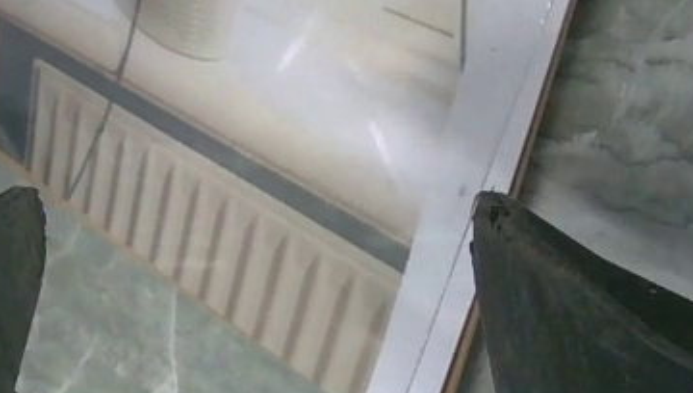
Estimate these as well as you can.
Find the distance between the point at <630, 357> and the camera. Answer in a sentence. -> The distance between the lens and the point at <630, 357> is 8.3 centimetres.
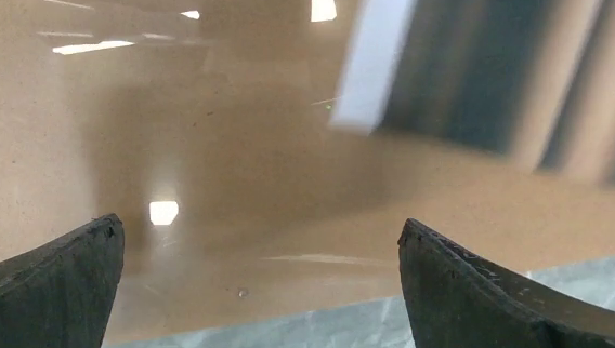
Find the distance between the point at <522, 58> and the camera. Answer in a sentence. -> The distance between the lens and the point at <522, 58> is 19.4 centimetres.
